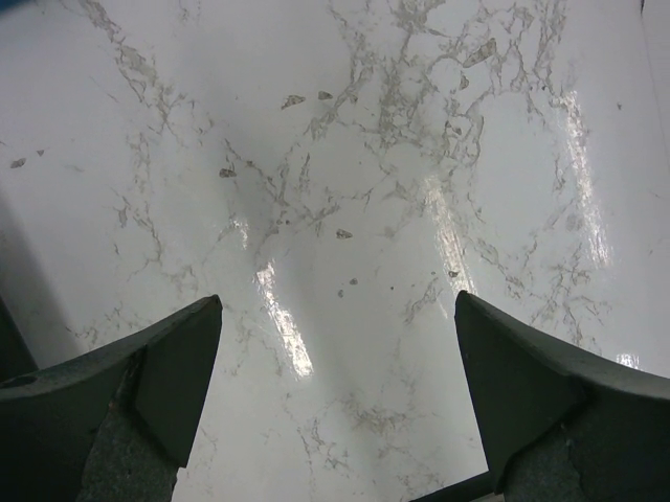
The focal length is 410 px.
Out of the spot at (401,433) and the spot at (56,100), which is closer in?
spot at (56,100)

Seen from the camera, which is farther off, the spot at (609,356) or the spot at (402,81)?
spot at (609,356)

What's the depth to the spot at (124,402) in inches? A rough figure will do.
3

Straight-line distance, the spot at (402,81) to the spot at (56,100) in inches? A rough figure will do.
8

In this photo, does the spot at (144,201) lie less than 8 inches from the point the shot was taken from? Write 1 for yes and 0 for no.
0

So is the spot at (289,433) further from the camera than 7 inches, would you say? Write 1 for yes and 0 for no.
1

Tell me the distance between the spot at (401,433) and the spot at (124,402). Answer in inches. A rough figure will do.
10

